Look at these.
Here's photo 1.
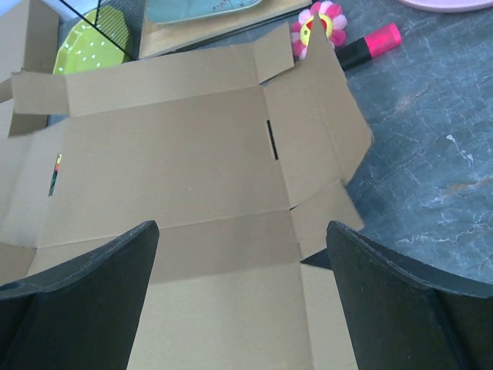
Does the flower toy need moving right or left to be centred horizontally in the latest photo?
left
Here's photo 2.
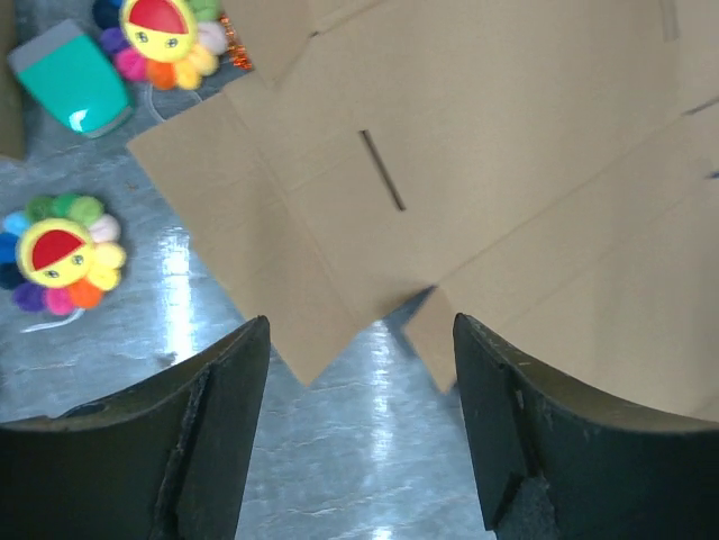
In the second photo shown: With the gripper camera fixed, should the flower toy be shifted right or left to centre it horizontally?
right
